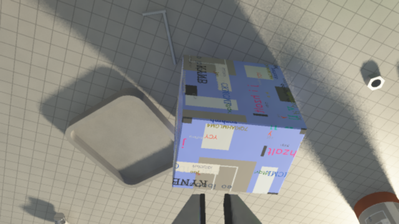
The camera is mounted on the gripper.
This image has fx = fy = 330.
By how much should the gripper move forward to bring its tips level with the nut near [377, 83] (m)? Just the number.

0.156

Which of the two, the tray near [125, 138] or the box near [234, 126], is closer to the fingers of the gripper?

box

Work out how far left or right the nut near [377, 83] is from the claw. Answer in m.

0.153 right

